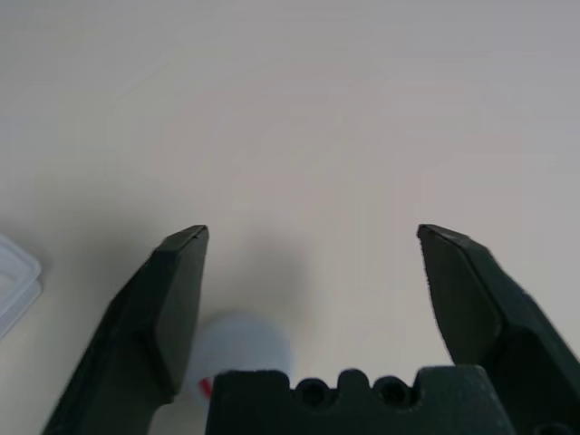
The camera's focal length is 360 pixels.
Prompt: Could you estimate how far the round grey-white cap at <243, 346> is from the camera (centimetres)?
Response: 19.0 centimetres from the camera.

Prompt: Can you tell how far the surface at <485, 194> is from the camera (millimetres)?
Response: It's about 272 millimetres away.

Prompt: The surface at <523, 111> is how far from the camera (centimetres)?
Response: I'd estimate 33.8 centimetres.

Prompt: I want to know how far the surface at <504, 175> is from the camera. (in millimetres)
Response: Somewhere near 286 millimetres.

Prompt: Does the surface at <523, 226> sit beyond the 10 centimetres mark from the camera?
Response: yes

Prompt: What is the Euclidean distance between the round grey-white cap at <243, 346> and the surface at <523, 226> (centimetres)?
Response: Around 21.8 centimetres.

